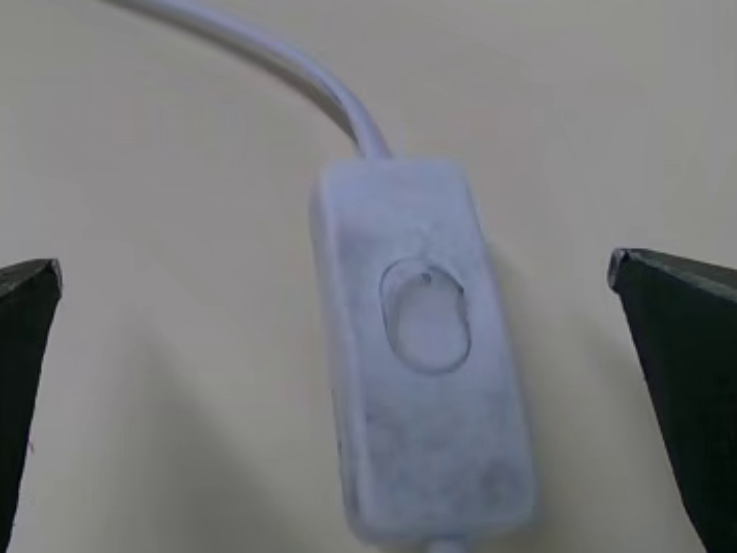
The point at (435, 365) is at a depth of 0.115 m.
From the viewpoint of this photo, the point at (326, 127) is 0.160 m away.
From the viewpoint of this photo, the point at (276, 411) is 0.137 m away.
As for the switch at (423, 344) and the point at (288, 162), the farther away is the point at (288, 162).
